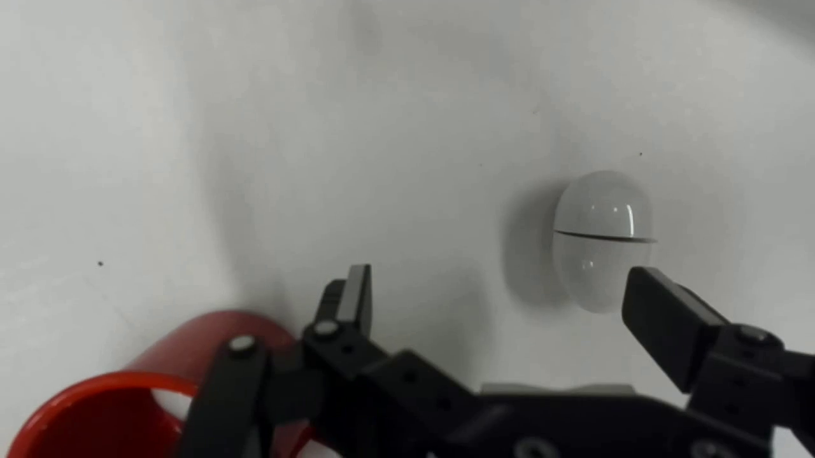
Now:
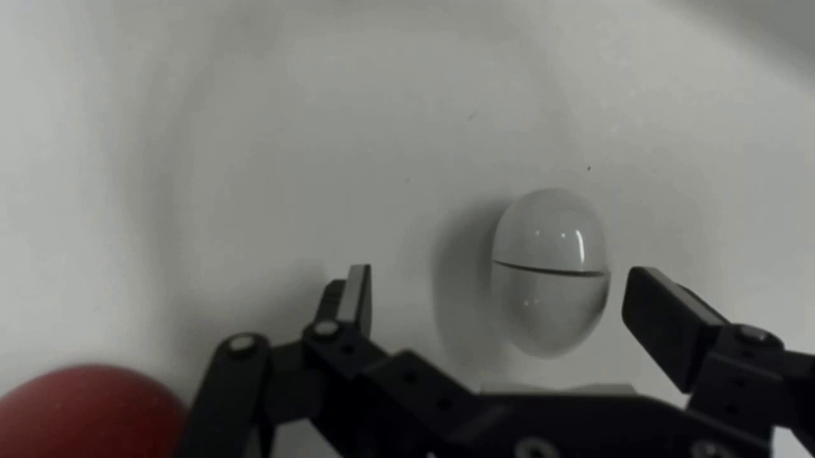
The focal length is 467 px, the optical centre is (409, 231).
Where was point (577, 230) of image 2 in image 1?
[627, 205]
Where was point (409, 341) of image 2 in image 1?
[482, 298]
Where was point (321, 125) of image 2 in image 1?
[414, 121]
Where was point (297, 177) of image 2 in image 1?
[394, 163]
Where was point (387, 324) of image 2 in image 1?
[465, 283]
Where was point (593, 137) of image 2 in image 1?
[644, 126]
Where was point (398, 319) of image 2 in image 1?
[474, 279]
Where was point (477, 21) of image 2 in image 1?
[543, 32]
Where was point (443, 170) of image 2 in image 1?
[513, 156]
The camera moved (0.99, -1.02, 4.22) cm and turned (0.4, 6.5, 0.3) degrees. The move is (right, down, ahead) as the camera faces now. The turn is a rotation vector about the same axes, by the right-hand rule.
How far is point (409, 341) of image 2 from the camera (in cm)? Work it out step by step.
Same point in image 1: (482, 298)
Lens distortion: small
With the camera's turn undone = (482, 298) rotated by (-0.4, -6.5, -0.3) degrees = (429, 300)
Parallax in y = 300 - 341 = -41 px
Pixels from centre = 300 - 231 = 69 px
Depth = (focal length * move down - pixels from centre * move ahead) / parallax = (467 * (-1.02) - 69 * 4.22) / (-41) = (-476.34 - 291.18) / (-41) = -767.52 / (-41) = 18.7 cm
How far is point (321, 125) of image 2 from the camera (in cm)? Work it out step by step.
Same point in image 1: (414, 121)
Lens distortion: small
With the camera's turn undone = (414, 121) rotated by (-0.4, -6.5, -0.3) degrees = (360, 124)
Parallax in x = 360 - 321 = 39 px
Pixels from centre = 360 - 409 = -49 px
Depth = (focal length * move right - pixels from centre * move ahead) / parallax = (467 * 0.99 - (-49) * 4.22) / 39 = (462.33 - (-206.78)) / 39 = 669.11 / 39 = 17.2 cm
